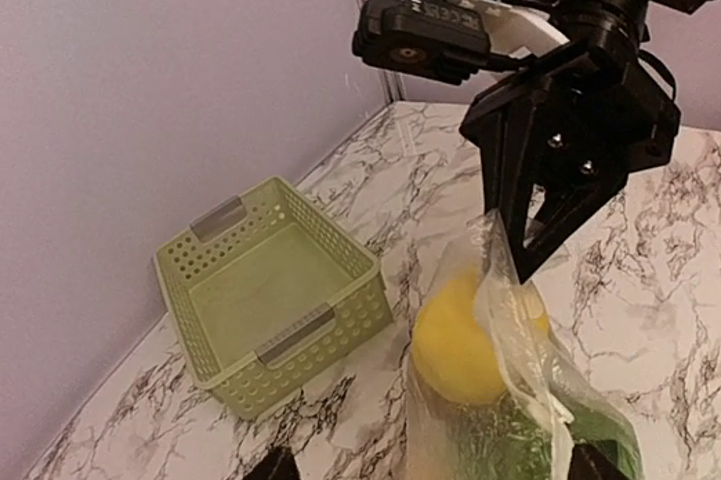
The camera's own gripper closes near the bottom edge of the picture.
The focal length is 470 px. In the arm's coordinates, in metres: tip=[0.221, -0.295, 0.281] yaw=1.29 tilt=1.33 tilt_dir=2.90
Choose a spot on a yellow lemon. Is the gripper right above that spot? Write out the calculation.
Yellow lemon: at (452, 351)
Going straight down, the gripper lands: below the image
Error right in the image ≈ -0.005 m
Error up in the image ≈ 0.088 m
Image right, in the arm's axes = (cos(yaw), sin(yaw)) = (cos(1.29), sin(1.29)) = (0.277, 0.961)
Image up, in the arm's axes = (-sin(yaw), cos(yaw)) = (-0.961, 0.277)
Move = error right × image right + error up × image up = -0.005 × (0.277, 0.961) + 0.088 × (-0.961, 0.277) = (-0.086, 0.020) m
Goal = tip + move = (0.221, -0.295) + (-0.086, 0.020) = (0.135, -0.275) m
Distance to move = √((-0.086)² + 0.020²) = 0.088 m
Lined up (within 0.02 m)? 0.088 ≥ 0.02, so no
